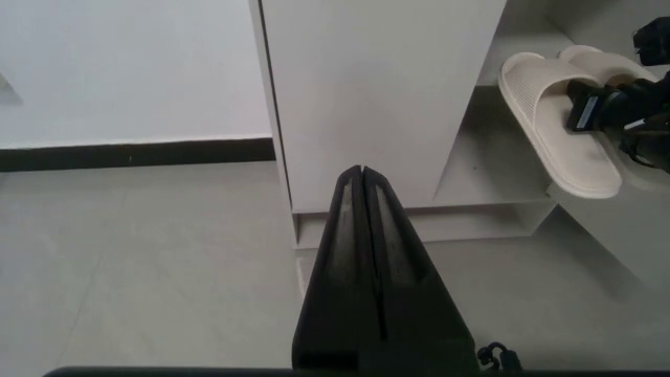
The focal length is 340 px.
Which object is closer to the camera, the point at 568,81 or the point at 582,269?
the point at 568,81

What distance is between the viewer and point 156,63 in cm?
66.4

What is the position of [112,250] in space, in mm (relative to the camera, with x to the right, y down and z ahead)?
(-472, 125, 722)

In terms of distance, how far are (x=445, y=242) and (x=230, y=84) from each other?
583mm

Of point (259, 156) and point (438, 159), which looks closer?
point (438, 159)

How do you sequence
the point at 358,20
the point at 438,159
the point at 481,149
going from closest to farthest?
the point at 358,20, the point at 438,159, the point at 481,149

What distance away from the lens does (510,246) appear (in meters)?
0.773

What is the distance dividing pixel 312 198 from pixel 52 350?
1.808 ft

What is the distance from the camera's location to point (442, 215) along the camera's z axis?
784 millimetres

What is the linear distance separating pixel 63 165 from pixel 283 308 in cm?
64.1

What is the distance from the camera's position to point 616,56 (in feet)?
1.430

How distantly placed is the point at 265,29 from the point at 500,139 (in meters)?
0.600

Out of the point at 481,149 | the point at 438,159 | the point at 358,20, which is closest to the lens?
the point at 358,20

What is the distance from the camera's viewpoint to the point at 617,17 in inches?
19.68

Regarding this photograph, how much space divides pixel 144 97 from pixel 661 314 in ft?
3.855

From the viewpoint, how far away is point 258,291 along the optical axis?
681 millimetres

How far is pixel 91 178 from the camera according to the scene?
2.685 ft

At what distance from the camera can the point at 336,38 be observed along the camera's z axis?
1.239 feet

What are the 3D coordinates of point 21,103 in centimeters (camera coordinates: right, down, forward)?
(-65.2, -18.7, 70.5)

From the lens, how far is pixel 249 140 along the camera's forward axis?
2.626ft

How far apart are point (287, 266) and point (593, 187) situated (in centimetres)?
53.9

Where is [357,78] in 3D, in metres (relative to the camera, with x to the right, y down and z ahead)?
(0.031, -0.142, 0.418)
